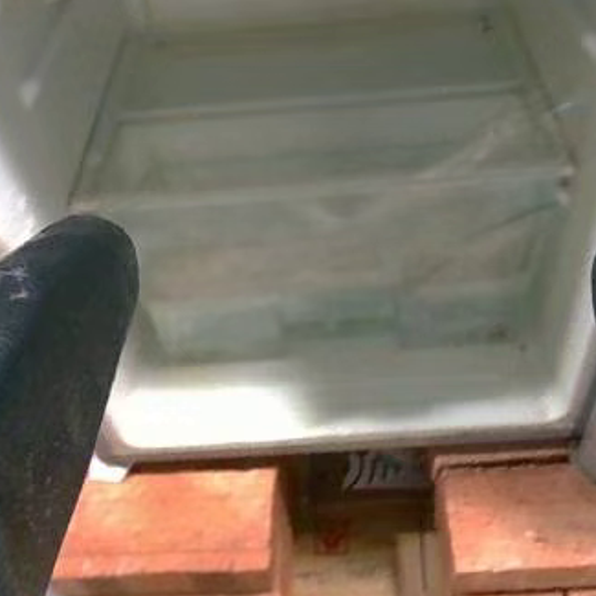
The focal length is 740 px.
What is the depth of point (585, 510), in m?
0.639
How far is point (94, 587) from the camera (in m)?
0.653
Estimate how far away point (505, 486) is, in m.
0.658
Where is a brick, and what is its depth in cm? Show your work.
Location: (523, 530)
Edges: (562, 464), (569, 588)
Size in the image = √((569 − 562)² + (588 − 464)²) = 124 px
Real size ≈ 10.2 cm
Distance = focal length × real size / size in the image = 740 × 10.2 / 124 = 60.9 cm
